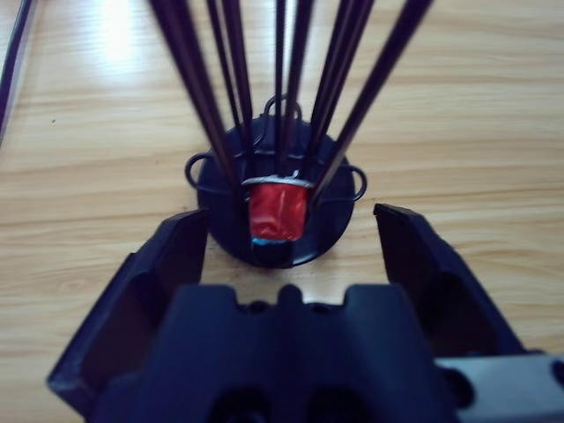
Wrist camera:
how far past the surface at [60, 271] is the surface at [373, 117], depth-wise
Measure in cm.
Close to 3.9 centimetres.
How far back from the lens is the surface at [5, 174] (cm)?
17.7 centimetres or so.
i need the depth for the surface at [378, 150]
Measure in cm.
Its depth is about 20.3 centimetres.
